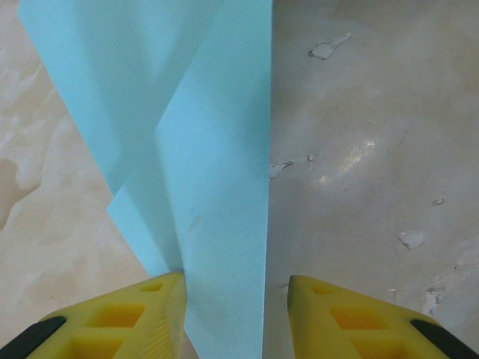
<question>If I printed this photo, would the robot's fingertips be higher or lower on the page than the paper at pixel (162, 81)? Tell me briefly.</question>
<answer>The robot's fingertips are lower in the photo.</answer>
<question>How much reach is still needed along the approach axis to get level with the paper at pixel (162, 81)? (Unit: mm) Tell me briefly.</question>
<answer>60mm more.</answer>
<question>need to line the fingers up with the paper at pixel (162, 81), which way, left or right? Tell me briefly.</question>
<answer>Left, I think.</answer>
